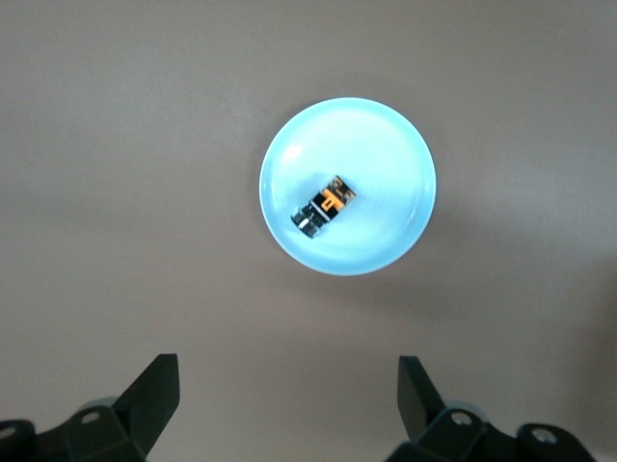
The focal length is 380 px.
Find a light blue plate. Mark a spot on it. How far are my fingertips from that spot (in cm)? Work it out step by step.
Where the fingertips would meet: pixel (288, 376), depth ≈ 16.4 cm
Light blue plate: pixel (352, 139), depth ≈ 39.8 cm
Forward = object depth - fingertip depth = 39.8 - 16.4 = 23.4 cm
Right of the fingertips ≈ 5.4 cm
Down from the fingertips ≈ -16.5 cm
Distance = sqrt(forward^2 + right^2 + down^2) = sqrt(23.4^2 + 5.4^2 + (-16.5)^2) = 29.1 cm
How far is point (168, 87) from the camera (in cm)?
39.2
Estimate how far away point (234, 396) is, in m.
0.46
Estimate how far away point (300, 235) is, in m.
0.41
